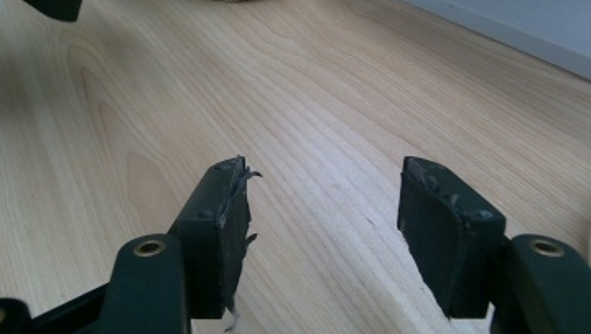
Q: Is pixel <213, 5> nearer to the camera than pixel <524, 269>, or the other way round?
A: pixel <524, 269>
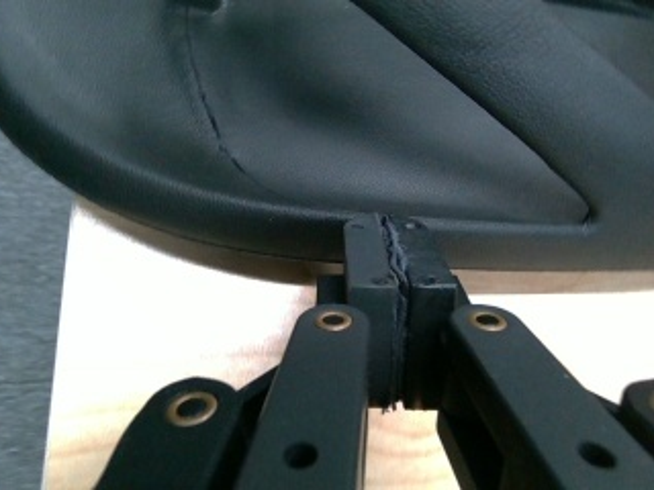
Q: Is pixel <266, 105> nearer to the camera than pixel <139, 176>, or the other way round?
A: pixel <139, 176>
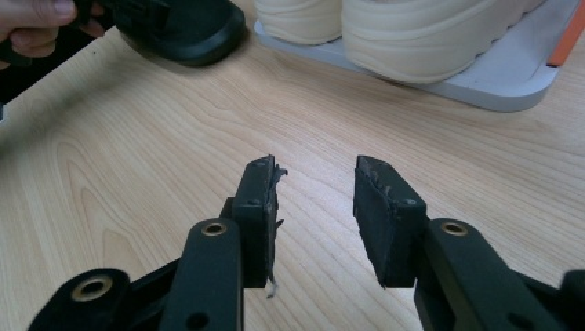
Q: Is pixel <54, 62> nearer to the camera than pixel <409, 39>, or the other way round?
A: pixel <409, 39>
